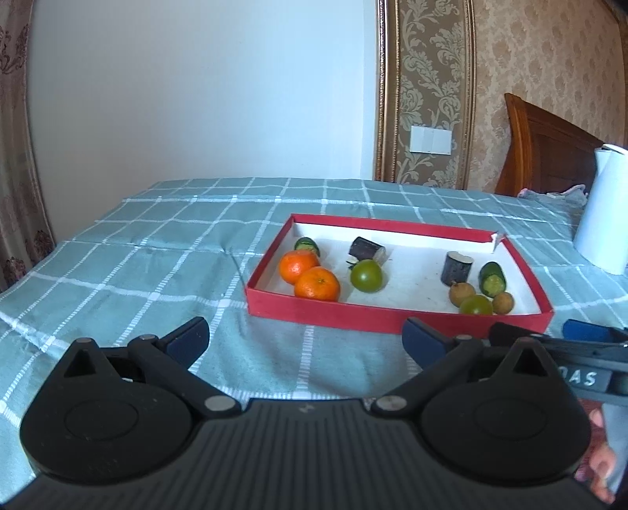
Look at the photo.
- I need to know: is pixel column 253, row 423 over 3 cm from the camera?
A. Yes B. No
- A
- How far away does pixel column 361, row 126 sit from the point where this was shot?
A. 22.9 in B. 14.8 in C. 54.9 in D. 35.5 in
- D
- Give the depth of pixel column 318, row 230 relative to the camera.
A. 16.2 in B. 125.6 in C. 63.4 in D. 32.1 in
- A
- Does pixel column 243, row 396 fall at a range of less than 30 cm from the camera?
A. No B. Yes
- B
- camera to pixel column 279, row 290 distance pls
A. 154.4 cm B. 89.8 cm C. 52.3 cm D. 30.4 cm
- D
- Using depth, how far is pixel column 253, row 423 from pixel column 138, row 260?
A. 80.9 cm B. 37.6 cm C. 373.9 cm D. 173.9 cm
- B
